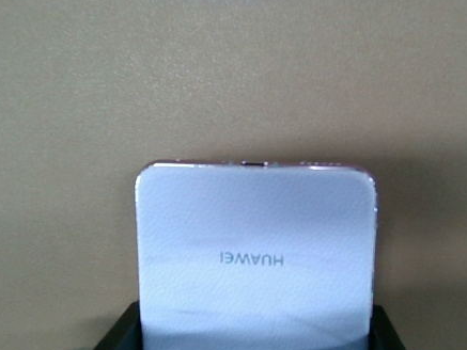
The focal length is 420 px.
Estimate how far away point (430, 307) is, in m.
0.144
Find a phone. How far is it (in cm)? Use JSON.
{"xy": [255, 250], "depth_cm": 12.8}
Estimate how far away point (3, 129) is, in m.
0.140
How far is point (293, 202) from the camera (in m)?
0.124
